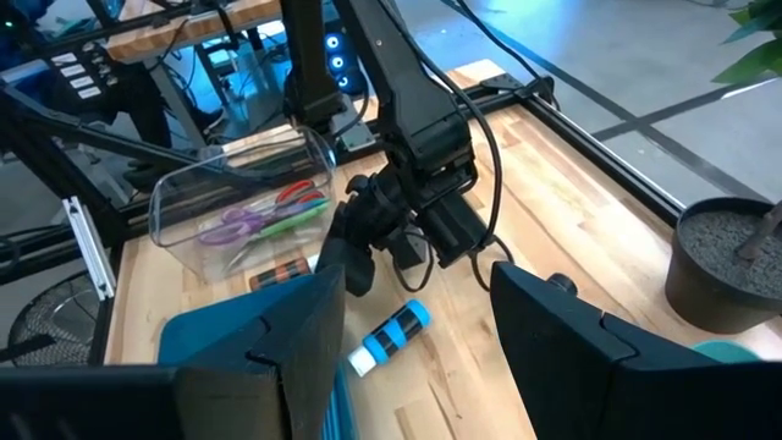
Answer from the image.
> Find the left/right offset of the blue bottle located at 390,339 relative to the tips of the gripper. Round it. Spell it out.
left one centimetre
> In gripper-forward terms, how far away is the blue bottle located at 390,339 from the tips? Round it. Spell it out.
twenty-six centimetres
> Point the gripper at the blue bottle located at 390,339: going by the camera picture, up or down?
down
